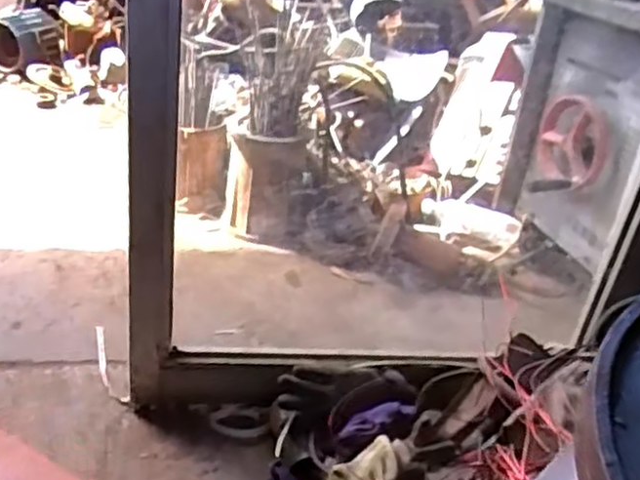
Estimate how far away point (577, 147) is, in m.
1.323
